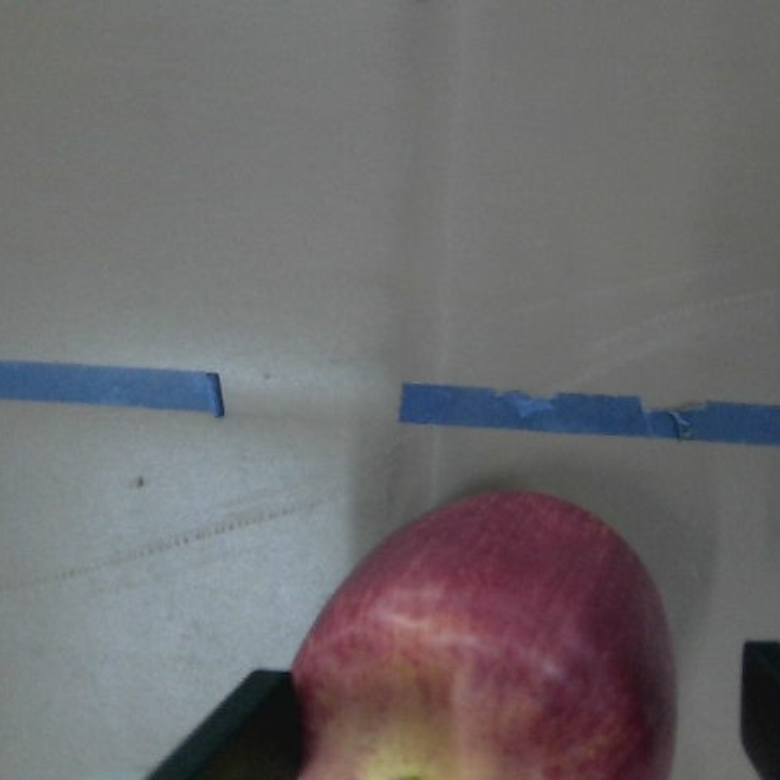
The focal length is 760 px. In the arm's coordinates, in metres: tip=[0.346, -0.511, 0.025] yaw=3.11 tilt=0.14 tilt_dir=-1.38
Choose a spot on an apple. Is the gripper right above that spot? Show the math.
Apple: pixel (493, 645)
Going straight down, the gripper lands at: (507, 662)
Offset right in the picture ≈ -0.003 m
Offset up in the picture ≈ 0.010 m
Picture right, in the arm's axes = (cos(yaw), sin(yaw)) = (cos(3.11), sin(3.11)) = (-1.000, 0.032)
Picture up, in the arm's axes = (-sin(yaw), cos(yaw)) = (-0.032, -1.000)
Move = offset right · picture right + offset up · picture up = -0.003 · (-1.000, 0.032) + 0.010 · (-0.032, -1.000) = (0.003, -0.010) m
New position = tip + move = (0.346, -0.511) + (0.003, -0.010) = (0.349, -0.521) m
Distance to move = √(0.003² + (-0.010)²) = 0.010 m
Lined up (within 0.02 m)? 0.010 < 0.02, so yes
